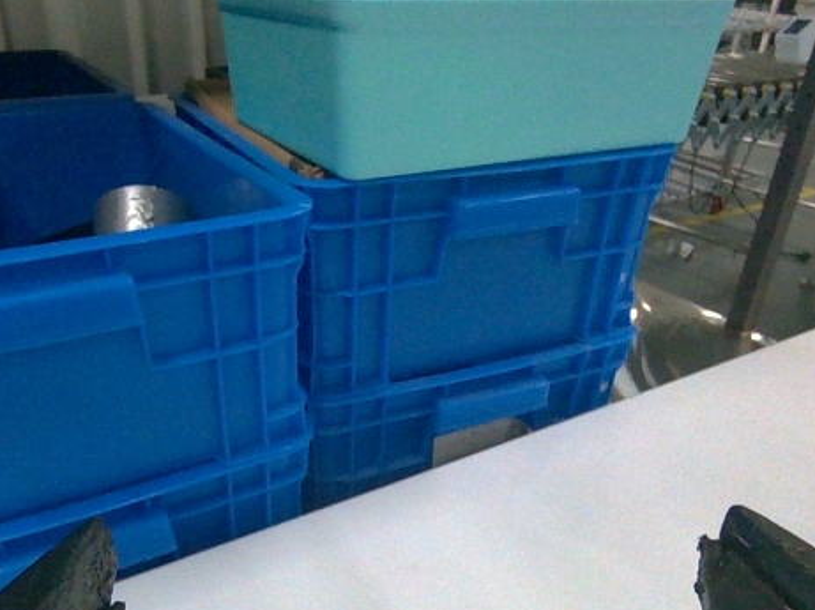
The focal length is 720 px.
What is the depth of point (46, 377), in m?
0.366
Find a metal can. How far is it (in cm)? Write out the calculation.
Position in the image: (140, 211)
Opposite edges: (95, 213), (184, 201)
Size in the image = √((184 - 95)² + (213 - 201)²) = 90 px
Physical size ≈ 6.8 cm
Distance from the camera = focal length · physical size / size in the image = 720 · 6.8 / 90 = 54.4 cm
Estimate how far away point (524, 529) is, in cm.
47.5
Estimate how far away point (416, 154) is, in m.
0.445
